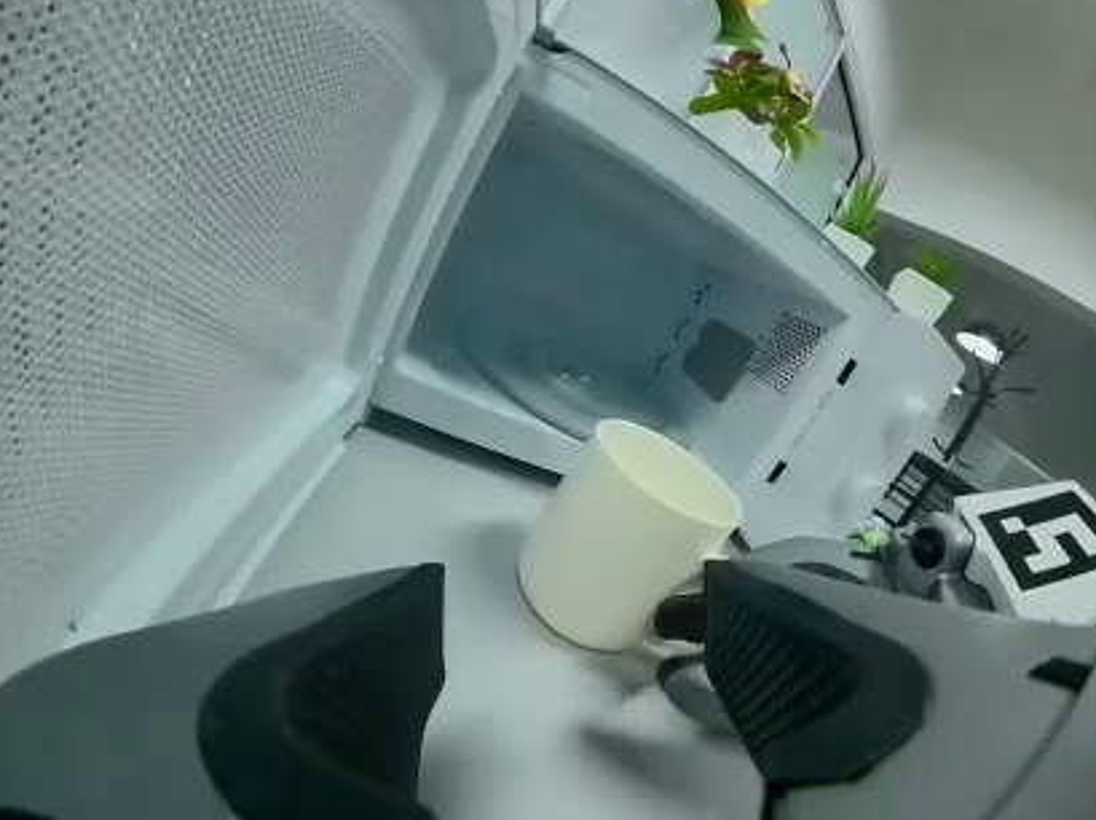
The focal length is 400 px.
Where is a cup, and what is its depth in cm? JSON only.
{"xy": [628, 534], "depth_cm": 15.5}
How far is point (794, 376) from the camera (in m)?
0.311
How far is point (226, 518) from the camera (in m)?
0.091
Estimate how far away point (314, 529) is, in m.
0.151
